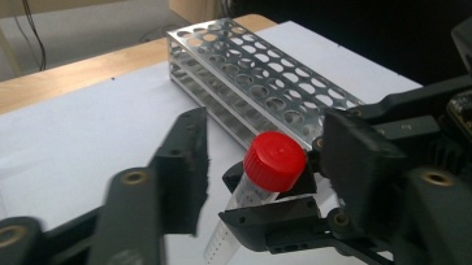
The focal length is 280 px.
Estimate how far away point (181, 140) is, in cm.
8.4
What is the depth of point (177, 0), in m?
2.122
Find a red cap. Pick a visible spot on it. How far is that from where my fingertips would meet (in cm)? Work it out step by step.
Where the fingertips would meet: pixel (261, 131), depth ≈ 11.2 cm
Red cap: pixel (276, 155), depth ≈ 10.0 cm
Forward = object depth − fingertip depth = 10.0 − 11.2 = -1.2 cm
Right of the fingertips ≈ 0.4 cm
Down from the fingertips ≈ 0.8 cm
Distance = √(forward² + right² + down²) = √((-1.2)² + 0.4² + 0.8²) = 1.5 cm
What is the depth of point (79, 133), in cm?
31.4
